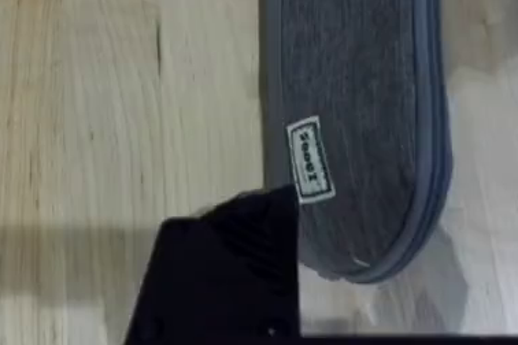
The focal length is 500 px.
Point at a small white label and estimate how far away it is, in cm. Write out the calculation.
Pixel: (310, 162)
Edges: (299, 120), (318, 202)
Span in the image = √((318 - 299)² + (202 - 120)²) = 84 px
Physical span ≈ 3.8 cm
Depth = focal length · physical span / span in the image = 500 · 3.8 / 84 = 22.6 cm
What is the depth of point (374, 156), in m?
0.200
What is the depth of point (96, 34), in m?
0.253
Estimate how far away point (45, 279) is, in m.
0.221
